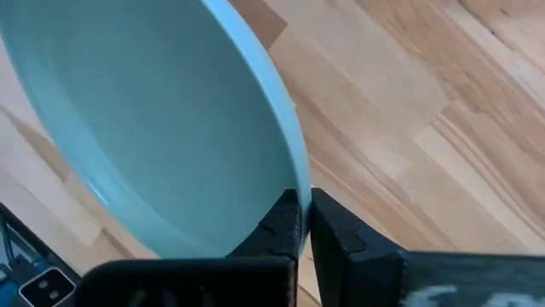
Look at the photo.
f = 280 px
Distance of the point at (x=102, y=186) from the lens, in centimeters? The estimated depth of the point at (x=102, y=186) from the camera is 17.1 centimeters.
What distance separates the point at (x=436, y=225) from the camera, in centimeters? In camera coordinates, the point at (x=436, y=225) has a depth of 23.6 centimeters.
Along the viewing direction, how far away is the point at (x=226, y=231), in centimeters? Measured from the camera, the point at (x=226, y=231) is 15.1 centimeters away.
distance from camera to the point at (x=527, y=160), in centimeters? The point at (x=527, y=160) lies at roughly 20.9 centimeters from the camera.
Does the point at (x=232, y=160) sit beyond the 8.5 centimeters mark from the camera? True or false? true
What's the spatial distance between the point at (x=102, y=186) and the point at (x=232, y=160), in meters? Between the point at (x=102, y=186) and the point at (x=232, y=160), the distance is 0.099 meters.
